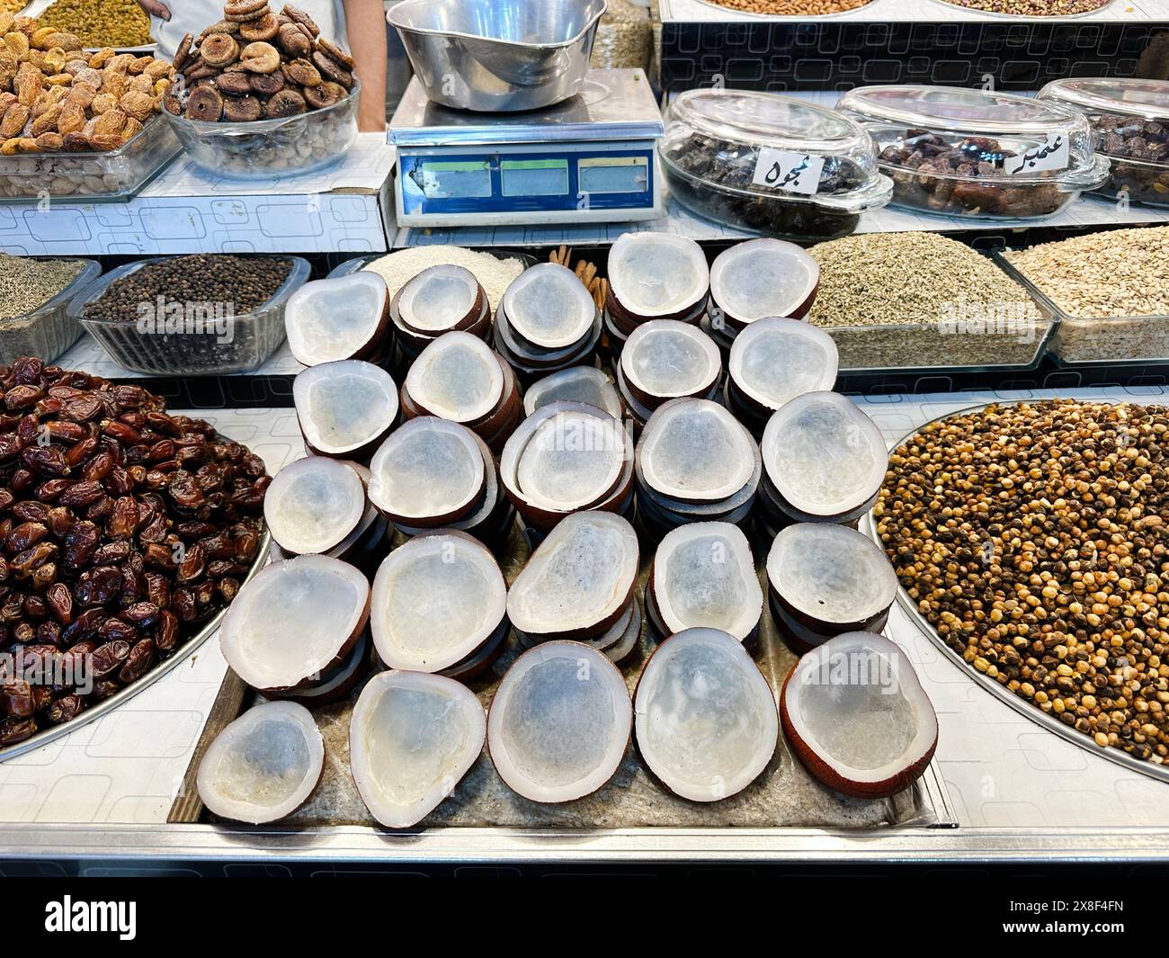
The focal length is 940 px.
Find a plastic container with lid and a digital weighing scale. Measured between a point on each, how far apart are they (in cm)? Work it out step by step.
Plastic container with lid: at (977, 151), depth ≈ 106.8 cm
Digital weighing scale: at (532, 159), depth ≈ 97.9 cm
Difference across the image ≈ 50.1 cm
Depth difference = 106.8 − 97.9 = 8.9 cm
Distance = √(difference across the image² + depth difference²) = √(50.1² + 8.9²) = 50.9 cm
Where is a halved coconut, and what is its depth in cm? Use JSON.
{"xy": [860, 716], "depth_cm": 62.0}
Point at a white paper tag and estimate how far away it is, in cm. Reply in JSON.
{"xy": [788, 171], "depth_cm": 101.4}
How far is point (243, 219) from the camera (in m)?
0.999
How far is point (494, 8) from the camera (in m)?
1.027
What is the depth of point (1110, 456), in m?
0.856
